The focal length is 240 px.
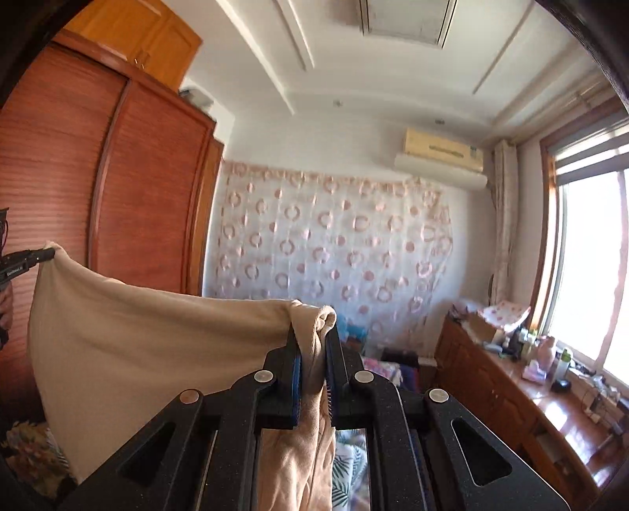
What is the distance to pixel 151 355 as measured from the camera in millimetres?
124

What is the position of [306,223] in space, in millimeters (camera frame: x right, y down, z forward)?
(-66, -402, 2189)

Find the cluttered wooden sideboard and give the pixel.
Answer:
(511, 389)

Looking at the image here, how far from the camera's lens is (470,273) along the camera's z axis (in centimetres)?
199.6

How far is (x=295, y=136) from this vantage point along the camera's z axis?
214.4 cm

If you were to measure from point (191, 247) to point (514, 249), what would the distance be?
7.929 feet

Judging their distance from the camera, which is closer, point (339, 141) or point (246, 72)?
point (246, 72)

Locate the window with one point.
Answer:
(590, 267)

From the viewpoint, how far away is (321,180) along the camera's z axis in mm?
2137

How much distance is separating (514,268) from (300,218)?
1.93m

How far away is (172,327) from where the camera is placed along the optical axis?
0.427ft

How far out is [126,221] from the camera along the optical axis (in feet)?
2.73

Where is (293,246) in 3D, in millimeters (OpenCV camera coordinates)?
(-185, -194, 2223)

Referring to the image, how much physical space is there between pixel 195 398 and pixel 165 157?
127.7 cm

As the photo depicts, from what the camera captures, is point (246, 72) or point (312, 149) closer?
point (246, 72)

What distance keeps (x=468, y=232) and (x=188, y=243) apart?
231.5 centimetres

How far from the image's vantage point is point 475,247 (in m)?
1.97

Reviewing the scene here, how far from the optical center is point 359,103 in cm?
178.3

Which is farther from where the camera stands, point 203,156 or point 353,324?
point 353,324
